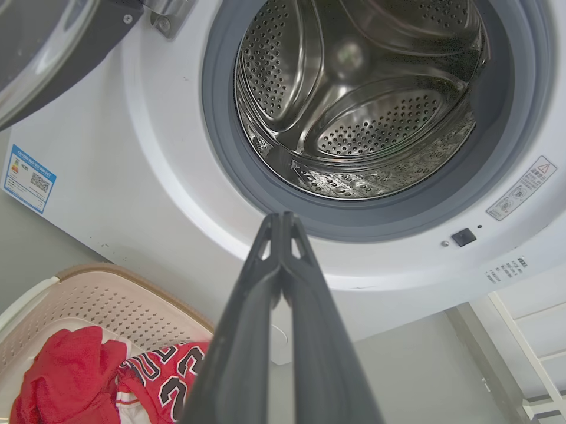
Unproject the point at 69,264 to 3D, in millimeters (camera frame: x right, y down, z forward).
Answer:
(-348, 85, 473)

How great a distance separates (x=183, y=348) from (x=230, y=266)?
0.141m

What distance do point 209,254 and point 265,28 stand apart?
484 mm

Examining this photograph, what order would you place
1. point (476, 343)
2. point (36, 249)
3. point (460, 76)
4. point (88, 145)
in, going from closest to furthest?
point (88, 145) < point (36, 249) < point (460, 76) < point (476, 343)

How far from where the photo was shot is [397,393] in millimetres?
887

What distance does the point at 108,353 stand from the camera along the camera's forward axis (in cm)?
40.6

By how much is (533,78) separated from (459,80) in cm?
40.5

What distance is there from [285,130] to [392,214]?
42.2 centimetres

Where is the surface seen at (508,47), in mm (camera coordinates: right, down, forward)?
(196, -143, 237)

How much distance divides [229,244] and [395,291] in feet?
0.805

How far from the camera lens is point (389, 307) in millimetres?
436

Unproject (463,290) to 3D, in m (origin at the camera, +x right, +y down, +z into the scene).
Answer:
(0.244, 0.106, 0.388)

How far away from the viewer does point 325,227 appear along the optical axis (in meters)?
0.390

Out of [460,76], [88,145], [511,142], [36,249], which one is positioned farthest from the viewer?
[460,76]

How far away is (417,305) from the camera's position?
422 millimetres

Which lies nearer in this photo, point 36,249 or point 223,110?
point 223,110

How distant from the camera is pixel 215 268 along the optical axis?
1.486 ft

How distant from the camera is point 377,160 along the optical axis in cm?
71.1

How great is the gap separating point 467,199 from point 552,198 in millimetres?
85

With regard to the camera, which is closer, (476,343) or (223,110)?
(223,110)

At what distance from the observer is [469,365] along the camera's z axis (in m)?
1.307

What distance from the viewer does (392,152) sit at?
709 millimetres

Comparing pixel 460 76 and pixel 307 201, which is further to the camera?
pixel 460 76
